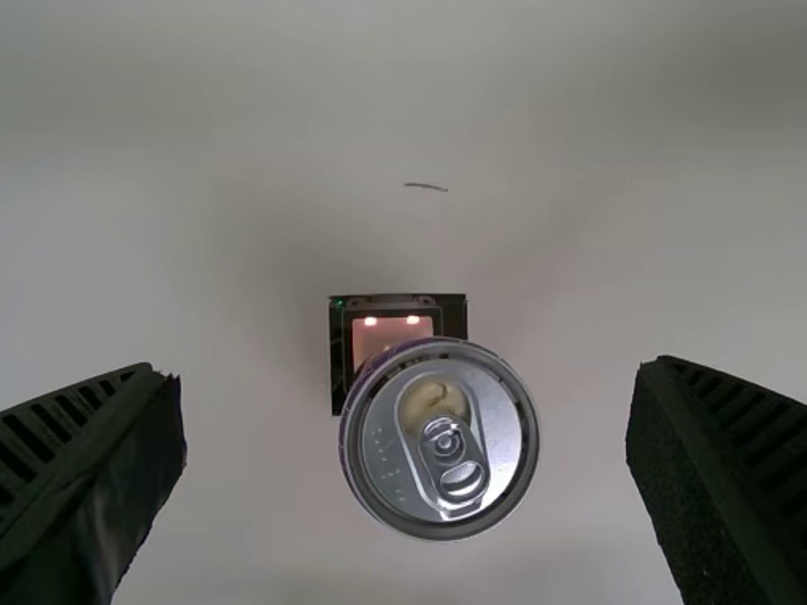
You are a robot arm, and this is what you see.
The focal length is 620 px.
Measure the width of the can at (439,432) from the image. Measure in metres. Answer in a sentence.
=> That'd be about 0.055 metres.
